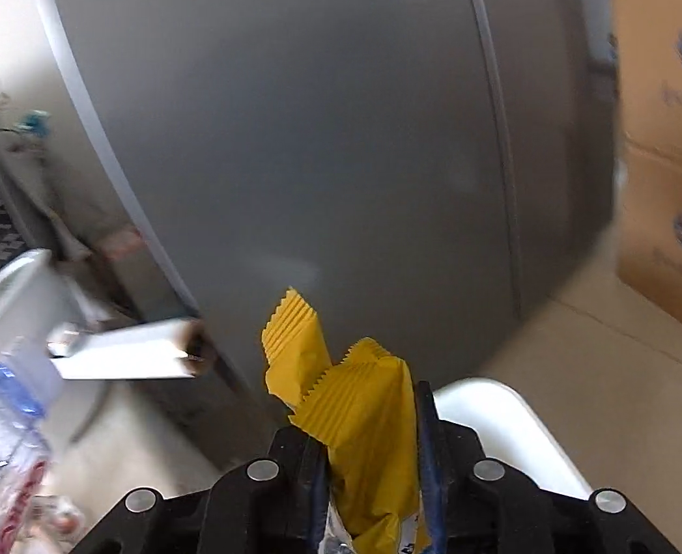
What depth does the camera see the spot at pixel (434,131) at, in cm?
approx. 40.1 centimeters
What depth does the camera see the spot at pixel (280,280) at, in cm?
approx. 35.9 centimeters
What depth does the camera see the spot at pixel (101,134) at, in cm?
approx. 23.7 centimeters
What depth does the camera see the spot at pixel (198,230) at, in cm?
approx. 30.2 centimeters
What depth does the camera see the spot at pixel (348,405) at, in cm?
approx. 9.4 centimeters
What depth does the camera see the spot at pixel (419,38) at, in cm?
approx. 34.8 centimeters
